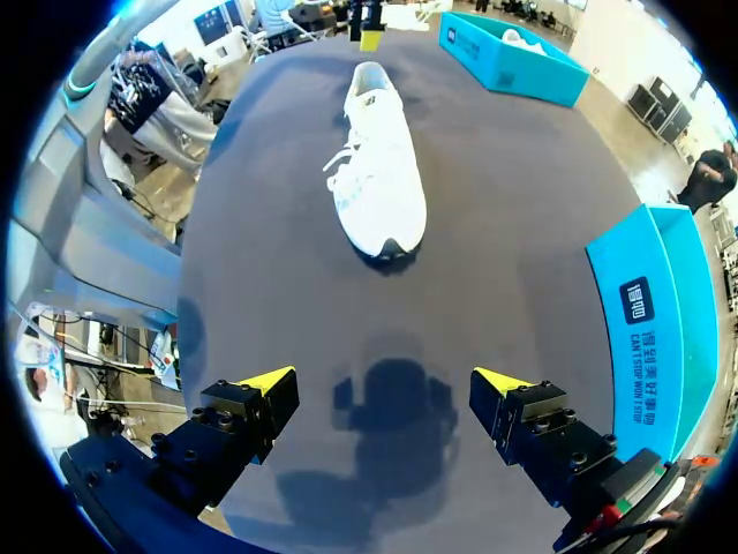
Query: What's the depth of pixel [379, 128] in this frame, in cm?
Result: Roughly 23.0 cm.
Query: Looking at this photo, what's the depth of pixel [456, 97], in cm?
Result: About 37.6 cm from the camera.
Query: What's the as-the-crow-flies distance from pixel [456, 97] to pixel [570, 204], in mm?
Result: About 309 mm apart.
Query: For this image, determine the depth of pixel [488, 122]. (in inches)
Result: The camera is 13.8 in from pixel [488, 122].
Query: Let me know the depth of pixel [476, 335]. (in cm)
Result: 25.7 cm, roughly.
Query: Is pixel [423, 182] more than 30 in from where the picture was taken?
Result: no
